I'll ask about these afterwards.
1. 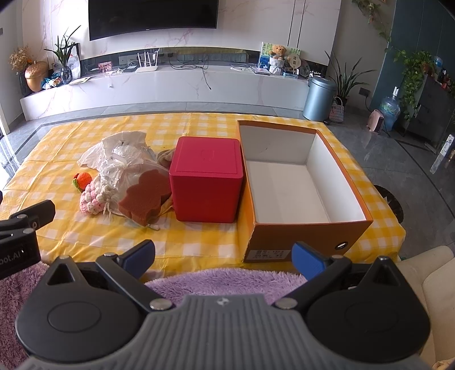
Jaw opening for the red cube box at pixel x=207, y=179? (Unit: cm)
Approximately 11.2 centimeters.
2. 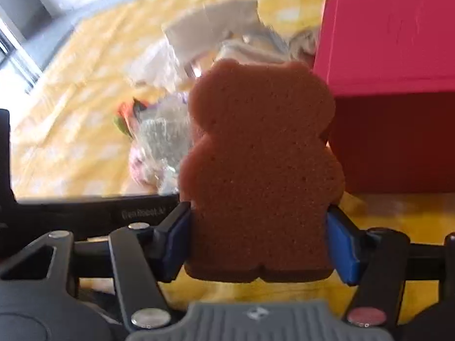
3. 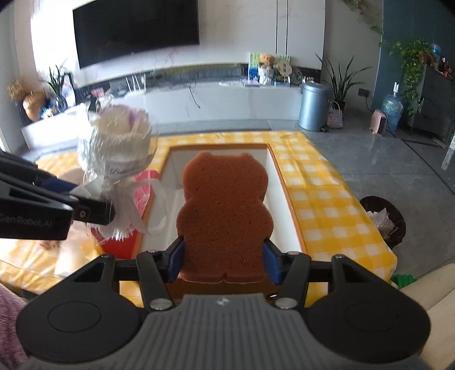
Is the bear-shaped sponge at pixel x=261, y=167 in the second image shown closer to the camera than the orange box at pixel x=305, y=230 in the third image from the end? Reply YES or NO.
YES.
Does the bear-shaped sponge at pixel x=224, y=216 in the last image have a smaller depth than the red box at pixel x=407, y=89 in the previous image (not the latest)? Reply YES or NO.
YES.
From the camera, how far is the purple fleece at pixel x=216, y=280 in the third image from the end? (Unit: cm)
Approximately 25.7 centimeters.
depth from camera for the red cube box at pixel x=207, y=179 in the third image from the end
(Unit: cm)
Approximately 32.3 centimeters.
